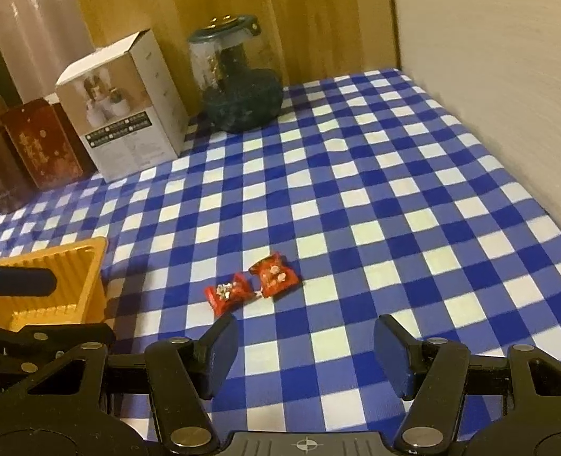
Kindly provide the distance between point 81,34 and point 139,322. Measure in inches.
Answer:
roughly 56.6 inches
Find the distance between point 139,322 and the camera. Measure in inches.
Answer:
roughly 14.2 inches
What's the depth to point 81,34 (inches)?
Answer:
roughly 51.2 inches
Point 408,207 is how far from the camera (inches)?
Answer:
roughly 15.3 inches
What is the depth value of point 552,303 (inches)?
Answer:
roughly 10.3 inches
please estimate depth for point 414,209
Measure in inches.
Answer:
roughly 15.2 inches
